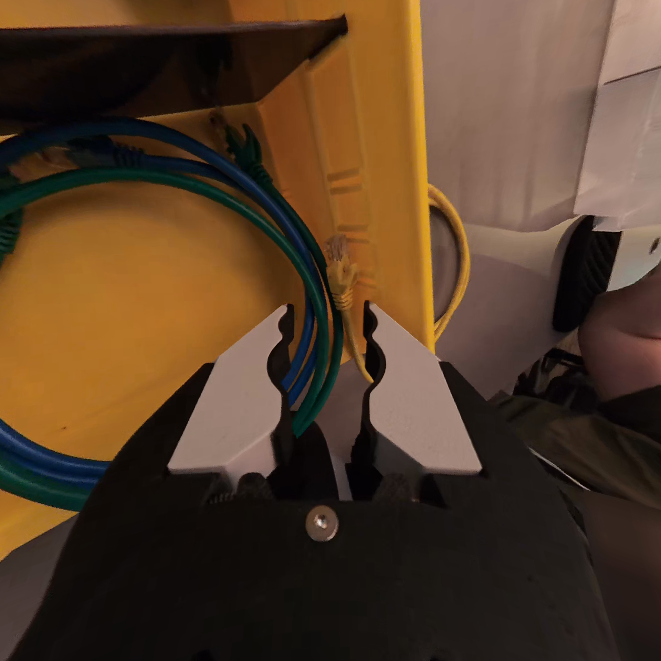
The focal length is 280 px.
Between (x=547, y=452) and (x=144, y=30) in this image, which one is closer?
(x=144, y=30)

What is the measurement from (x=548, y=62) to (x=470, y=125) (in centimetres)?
10.9

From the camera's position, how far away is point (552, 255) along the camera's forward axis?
1.228 ft

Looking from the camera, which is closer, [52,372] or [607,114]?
[52,372]

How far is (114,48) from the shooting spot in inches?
2.82

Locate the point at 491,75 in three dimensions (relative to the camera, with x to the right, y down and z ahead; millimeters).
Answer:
(130, -207, 225)

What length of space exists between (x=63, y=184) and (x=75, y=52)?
0.183ft

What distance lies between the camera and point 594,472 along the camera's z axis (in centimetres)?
39.1

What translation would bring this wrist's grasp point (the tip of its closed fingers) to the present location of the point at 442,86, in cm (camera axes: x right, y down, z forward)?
(8.4, -16.7, 5.3)

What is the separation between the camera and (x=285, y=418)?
75 mm

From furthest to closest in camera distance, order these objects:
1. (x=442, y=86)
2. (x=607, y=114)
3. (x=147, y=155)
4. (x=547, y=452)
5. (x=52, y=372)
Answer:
(x=547, y=452) > (x=607, y=114) > (x=442, y=86) > (x=52, y=372) > (x=147, y=155)

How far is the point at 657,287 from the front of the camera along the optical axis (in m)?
0.377

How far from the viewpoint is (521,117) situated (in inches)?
10.17

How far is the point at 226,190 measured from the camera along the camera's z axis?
0.154 m

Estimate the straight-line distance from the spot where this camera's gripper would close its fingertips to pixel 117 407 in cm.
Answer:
14.1

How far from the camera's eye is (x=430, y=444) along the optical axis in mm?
68

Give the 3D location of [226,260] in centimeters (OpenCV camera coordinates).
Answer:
(-6.4, -4.3, 16.9)

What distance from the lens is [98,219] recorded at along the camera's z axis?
134mm

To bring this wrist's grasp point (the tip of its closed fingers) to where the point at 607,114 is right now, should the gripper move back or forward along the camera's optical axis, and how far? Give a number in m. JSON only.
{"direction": "forward", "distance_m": 0.148}

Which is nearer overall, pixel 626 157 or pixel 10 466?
pixel 10 466

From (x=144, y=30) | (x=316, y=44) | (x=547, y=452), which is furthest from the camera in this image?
(x=547, y=452)

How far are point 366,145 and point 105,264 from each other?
0.138 m

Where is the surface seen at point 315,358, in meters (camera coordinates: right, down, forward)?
(-0.009, 0.017, 0.166)

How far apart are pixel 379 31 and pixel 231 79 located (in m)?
0.060

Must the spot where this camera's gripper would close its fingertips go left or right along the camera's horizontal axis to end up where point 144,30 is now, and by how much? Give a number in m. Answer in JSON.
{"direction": "left", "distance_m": 0.046}

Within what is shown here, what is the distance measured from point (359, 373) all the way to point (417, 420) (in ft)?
0.631

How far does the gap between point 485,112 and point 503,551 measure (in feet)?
1.011
